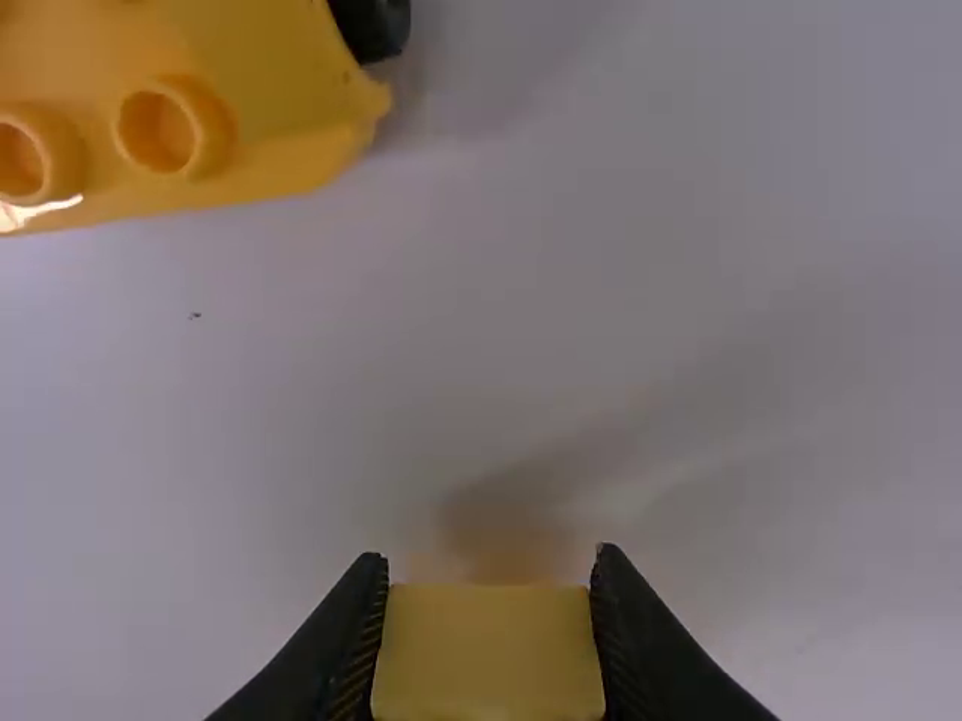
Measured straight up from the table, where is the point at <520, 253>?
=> 0.0 cm
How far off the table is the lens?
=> 8.0 cm
